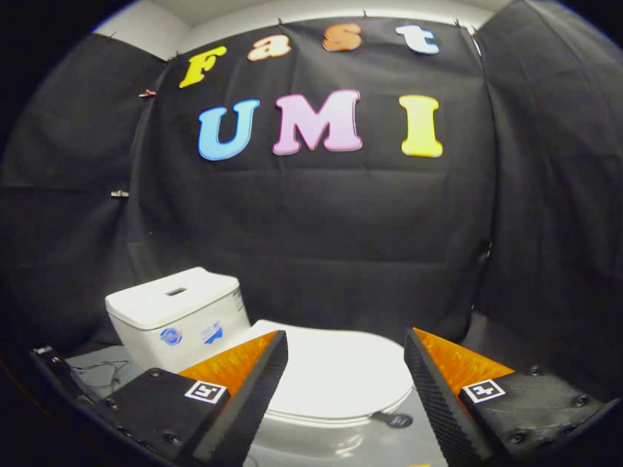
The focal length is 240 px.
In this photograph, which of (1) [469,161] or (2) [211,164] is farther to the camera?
(2) [211,164]

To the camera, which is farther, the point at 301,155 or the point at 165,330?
the point at 301,155

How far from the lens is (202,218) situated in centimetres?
106.7

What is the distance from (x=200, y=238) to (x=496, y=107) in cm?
150.3

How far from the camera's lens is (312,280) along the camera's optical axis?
1019 mm

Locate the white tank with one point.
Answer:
(175, 317)

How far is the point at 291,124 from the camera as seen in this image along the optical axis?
2.978ft

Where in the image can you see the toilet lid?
(336, 373)

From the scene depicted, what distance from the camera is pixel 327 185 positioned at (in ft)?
3.033

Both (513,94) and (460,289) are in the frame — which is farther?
(460,289)

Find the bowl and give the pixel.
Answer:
[315, 435]

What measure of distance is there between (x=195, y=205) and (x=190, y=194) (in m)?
0.067

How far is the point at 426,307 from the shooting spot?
93.5cm

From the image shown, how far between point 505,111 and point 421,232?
696 millimetres

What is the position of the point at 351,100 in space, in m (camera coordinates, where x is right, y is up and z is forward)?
(0.140, 0.630, 0.837)

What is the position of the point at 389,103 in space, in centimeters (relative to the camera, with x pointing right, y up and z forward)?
(29.3, 61.1, 80.3)

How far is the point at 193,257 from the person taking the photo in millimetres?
1124

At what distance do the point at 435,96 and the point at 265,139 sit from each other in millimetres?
753

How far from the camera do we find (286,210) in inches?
38.67

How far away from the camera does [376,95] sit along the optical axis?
80.9cm
